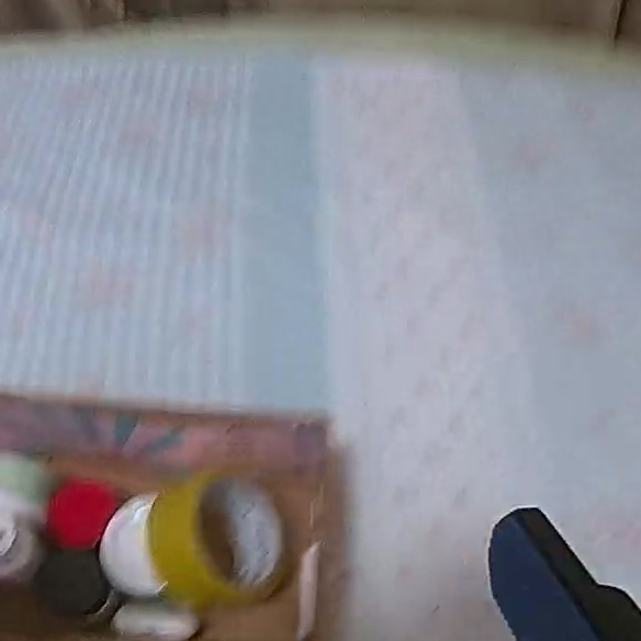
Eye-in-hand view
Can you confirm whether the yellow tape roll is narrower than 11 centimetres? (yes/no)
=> Yes.
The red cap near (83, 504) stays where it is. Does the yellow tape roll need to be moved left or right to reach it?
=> left
